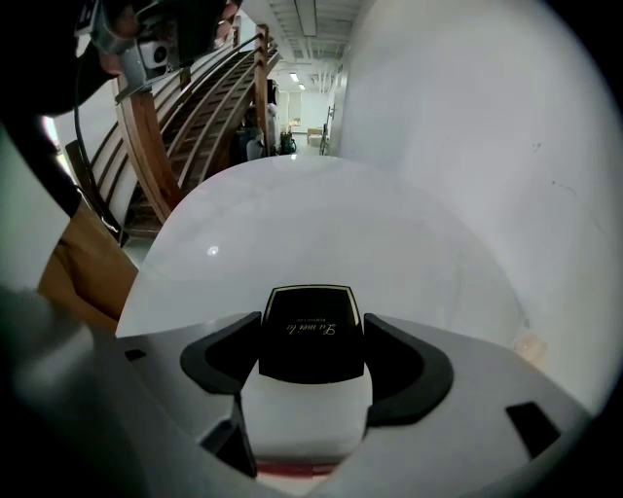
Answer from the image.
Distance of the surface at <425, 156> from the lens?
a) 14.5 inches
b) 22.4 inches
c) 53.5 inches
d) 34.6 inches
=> a
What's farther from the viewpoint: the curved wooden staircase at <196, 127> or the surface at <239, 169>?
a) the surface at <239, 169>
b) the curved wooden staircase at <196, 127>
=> b
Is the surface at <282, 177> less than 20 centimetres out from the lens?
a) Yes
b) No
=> b
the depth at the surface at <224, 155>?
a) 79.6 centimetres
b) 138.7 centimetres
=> b
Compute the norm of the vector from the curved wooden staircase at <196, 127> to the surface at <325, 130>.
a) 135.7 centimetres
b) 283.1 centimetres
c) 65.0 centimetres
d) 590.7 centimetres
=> b
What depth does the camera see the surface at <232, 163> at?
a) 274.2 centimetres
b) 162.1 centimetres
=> b
